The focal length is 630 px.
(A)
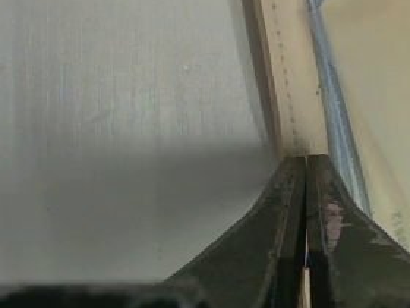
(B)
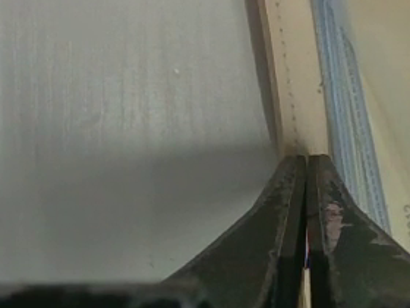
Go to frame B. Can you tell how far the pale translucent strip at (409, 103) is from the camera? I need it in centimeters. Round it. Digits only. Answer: 15
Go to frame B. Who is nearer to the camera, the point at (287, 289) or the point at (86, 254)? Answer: point at (287, 289)
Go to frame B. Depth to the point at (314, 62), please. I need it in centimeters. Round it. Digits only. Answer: 15
